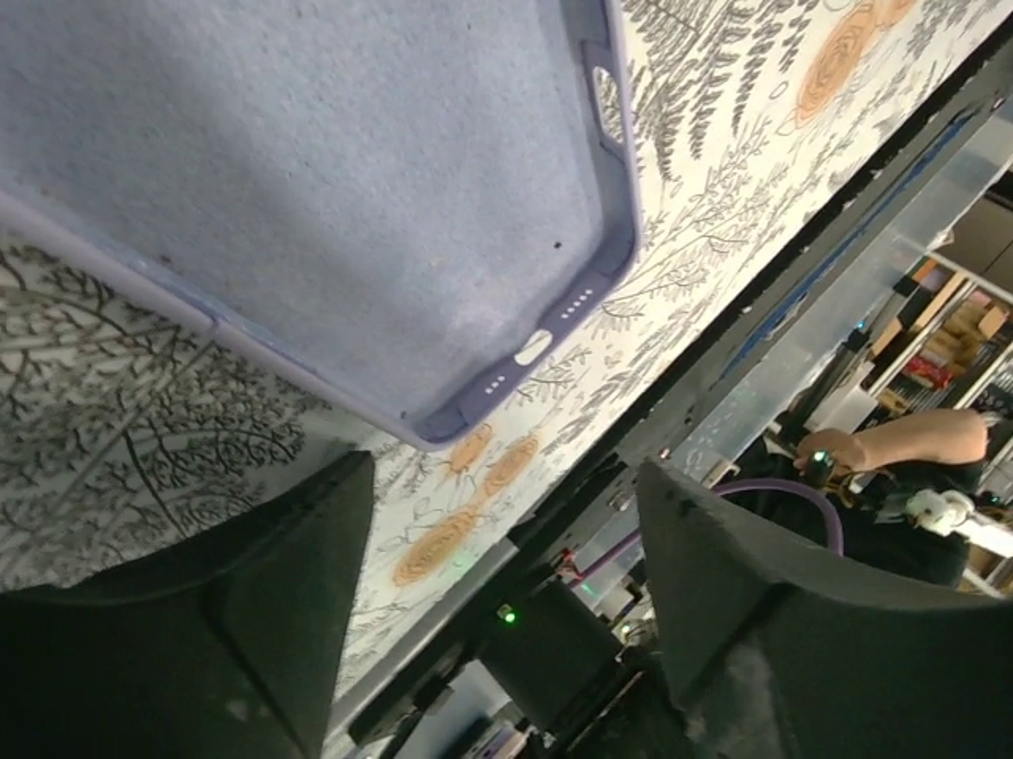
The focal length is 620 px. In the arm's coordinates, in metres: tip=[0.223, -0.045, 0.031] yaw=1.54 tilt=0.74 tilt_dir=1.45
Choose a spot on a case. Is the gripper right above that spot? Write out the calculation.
Case: at (317, 174)
Spot straight below the gripper: (457, 422)
Gap right in the picture ~ -0.017 m
Gap up in the picture ~ 0.077 m
Picture right, in the arm's axes = (cos(yaw), sin(yaw)) = (cos(1.54), sin(1.54)) = (0.031, 1.000)
Picture up, in the arm's axes = (-sin(yaw), cos(yaw)) = (-1.000, 0.031)
Move = gap right * picture right + gap up * picture up = -0.017 * (0.031, 1.000) + 0.077 * (-1.000, 0.031) = (-0.078, -0.015) m
New position = tip + move = (0.223, -0.045) + (-0.078, -0.015) = (0.145, -0.060) m
Length of the move = sqrt((-0.078)**2 + (-0.015)**2) = 0.079 m
Lined up (within 0.02 m)? 0.079 >= 0.02, so no
